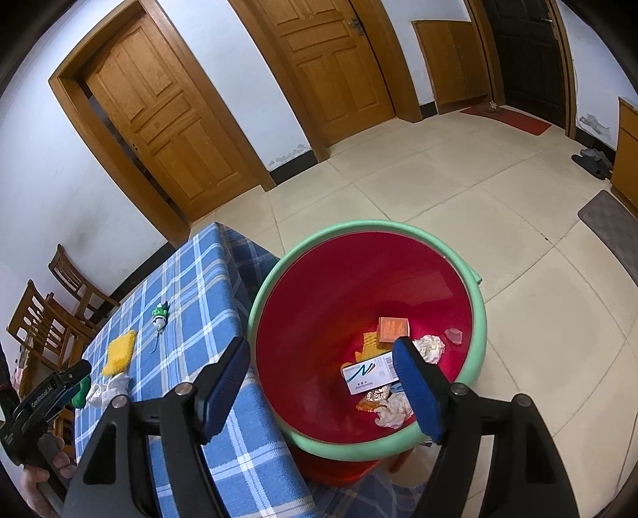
The camera depth at the surface at (459, 98) is 149cm.
Of the surface at (484, 351) and the surface at (395, 290), the one sitting further away is the surface at (395, 290).
The surface at (410, 328) sits 39cm from the camera.
Of the surface at (424, 191) and the surface at (365, 369), the camera is closer to the surface at (365, 369).
